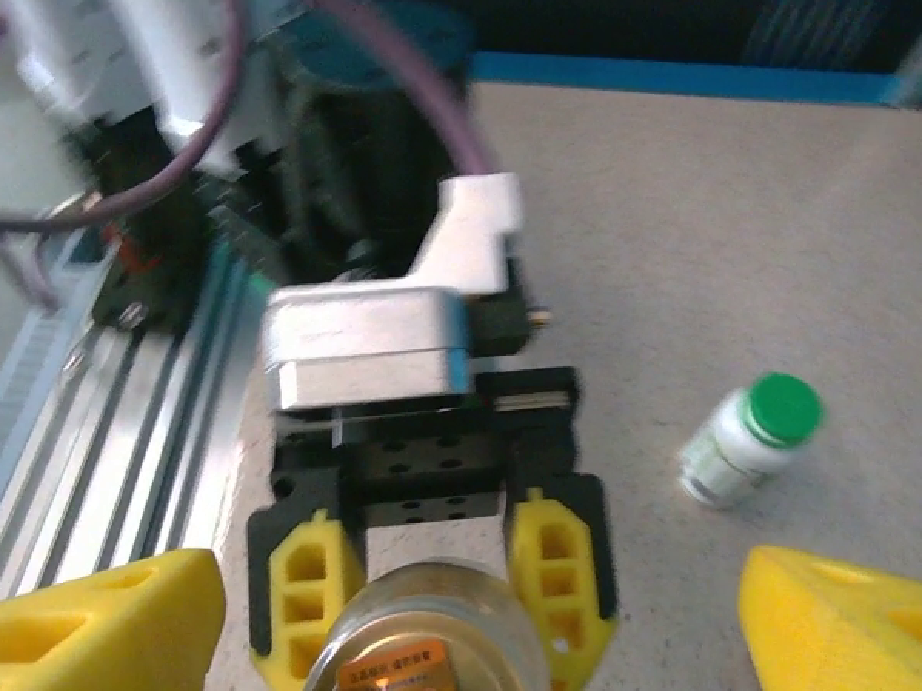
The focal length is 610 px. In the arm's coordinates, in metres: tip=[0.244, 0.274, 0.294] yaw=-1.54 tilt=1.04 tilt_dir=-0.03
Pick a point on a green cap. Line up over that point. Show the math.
Green cap: at (785, 414)
Going straight down, the gripper lands at: (472, 599)
Error right in the picture ≈ 0.181 m
Error up in the picture ≈ 0.125 m
Picture right, in the arm's axes = (cos(yaw), sin(yaw)) = (cos(-1.54), sin(-1.54)) = (0.031, -1.000)
Picture up, in the arm's axes = (-sin(yaw), cos(yaw)) = (1.000, 0.031)
Move = error right × picture right + error up × picture up = 0.181 × (0.031, -1.000) + 0.125 × (1.000, 0.031) = (0.131, -0.177) m
Goal = tip + move = (0.244, 0.274) + (0.131, -0.177) = (0.375, 0.097) m
Length of the move = √(0.131² + (-0.177)²) = 0.220 m
Lined up already (within 0.02 m)? 0.220 ≥ 0.02, so no
